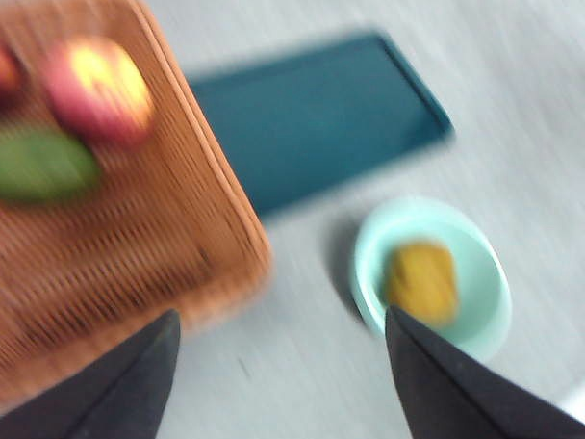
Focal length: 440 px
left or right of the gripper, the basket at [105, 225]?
Left
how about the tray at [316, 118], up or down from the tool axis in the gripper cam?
Up
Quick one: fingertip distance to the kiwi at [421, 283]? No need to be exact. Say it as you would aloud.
Nine inches
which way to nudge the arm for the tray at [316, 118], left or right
Right
